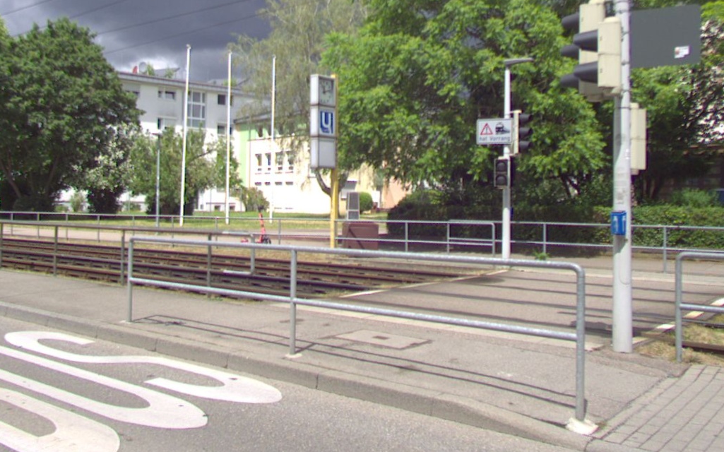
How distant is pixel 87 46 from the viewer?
4109 centimetres

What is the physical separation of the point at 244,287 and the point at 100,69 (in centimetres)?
2937

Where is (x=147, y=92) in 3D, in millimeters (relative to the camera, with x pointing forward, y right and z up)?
(63002, -19789, 11999)

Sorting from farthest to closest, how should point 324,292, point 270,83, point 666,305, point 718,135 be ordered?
1. point 270,83
2. point 718,135
3. point 324,292
4. point 666,305

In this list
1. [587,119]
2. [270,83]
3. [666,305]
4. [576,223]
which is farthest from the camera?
[270,83]

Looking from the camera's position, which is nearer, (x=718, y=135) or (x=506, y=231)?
(x=506, y=231)

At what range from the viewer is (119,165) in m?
39.4

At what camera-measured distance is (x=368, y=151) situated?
1939cm

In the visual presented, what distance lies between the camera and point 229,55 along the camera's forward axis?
42.3 meters

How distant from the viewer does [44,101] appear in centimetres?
3609

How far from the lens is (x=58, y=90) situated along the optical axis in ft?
120

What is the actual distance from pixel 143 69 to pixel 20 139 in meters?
30.7

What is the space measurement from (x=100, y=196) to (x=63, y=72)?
7.29 m

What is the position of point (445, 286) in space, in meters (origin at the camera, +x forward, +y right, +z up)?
(11.66, 1.33, -0.94)

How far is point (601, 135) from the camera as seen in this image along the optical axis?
16.8 m

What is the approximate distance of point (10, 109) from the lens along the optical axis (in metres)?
34.5

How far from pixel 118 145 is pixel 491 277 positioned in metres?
30.1

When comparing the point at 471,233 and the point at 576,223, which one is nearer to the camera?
the point at 576,223

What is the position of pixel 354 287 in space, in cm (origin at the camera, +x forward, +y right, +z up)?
(1158, -13, -96)

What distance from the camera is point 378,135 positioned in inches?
723

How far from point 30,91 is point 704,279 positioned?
1312 inches

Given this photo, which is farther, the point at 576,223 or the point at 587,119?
the point at 576,223

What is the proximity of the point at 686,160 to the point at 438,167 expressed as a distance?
7331mm
